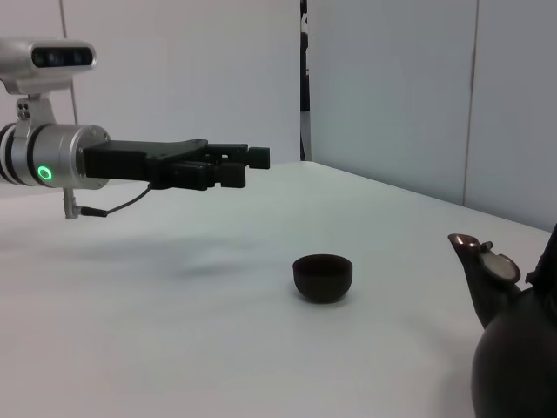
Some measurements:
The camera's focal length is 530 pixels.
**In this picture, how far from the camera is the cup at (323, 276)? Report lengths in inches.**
17.0 inches

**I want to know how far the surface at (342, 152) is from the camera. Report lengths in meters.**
0.951 meters

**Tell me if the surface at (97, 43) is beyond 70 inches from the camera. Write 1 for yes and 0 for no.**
0

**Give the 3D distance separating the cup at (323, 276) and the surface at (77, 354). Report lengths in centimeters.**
19.3 centimeters

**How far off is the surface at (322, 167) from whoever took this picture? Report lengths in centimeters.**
98.2 centimeters

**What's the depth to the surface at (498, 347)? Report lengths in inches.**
9.6 inches

